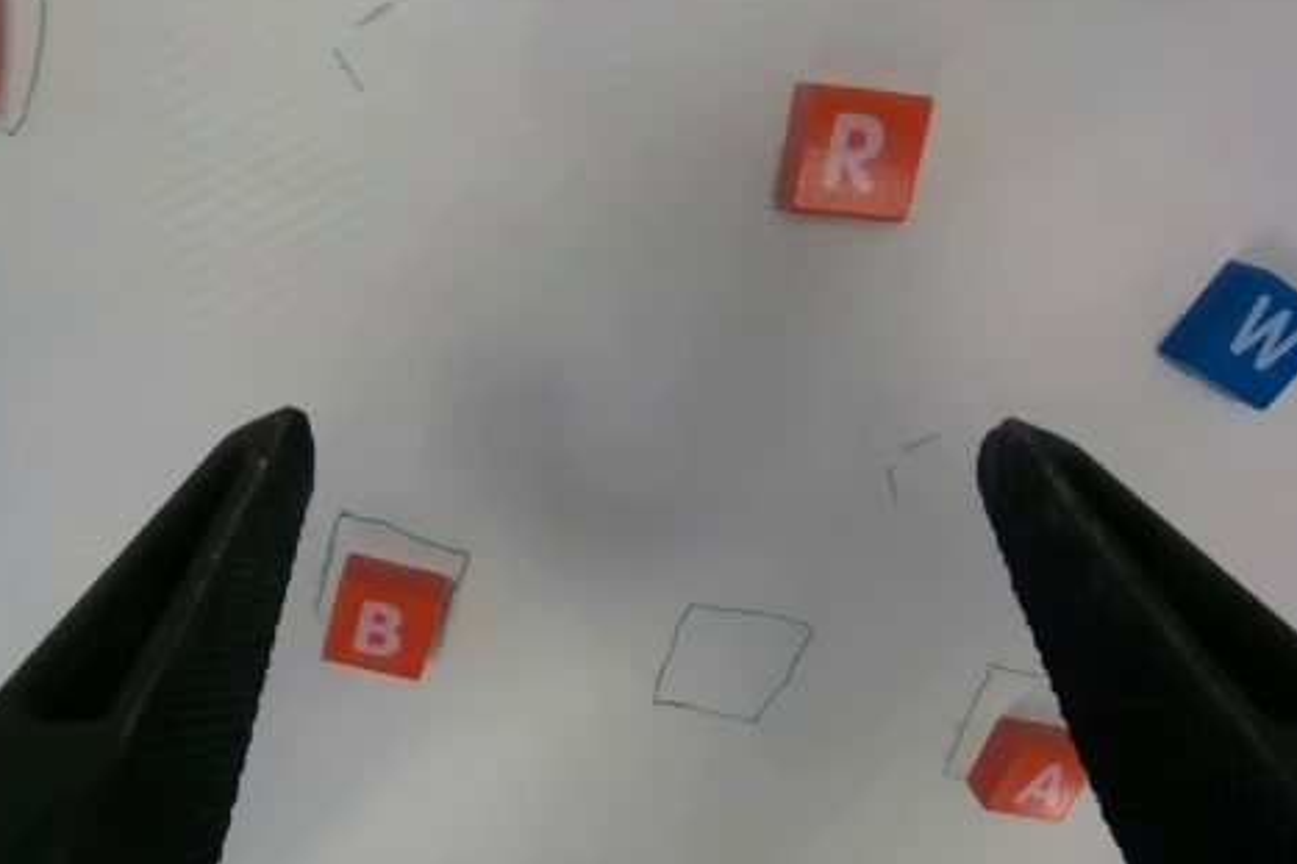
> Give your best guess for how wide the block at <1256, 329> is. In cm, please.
3.2
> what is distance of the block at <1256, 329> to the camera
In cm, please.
23.6
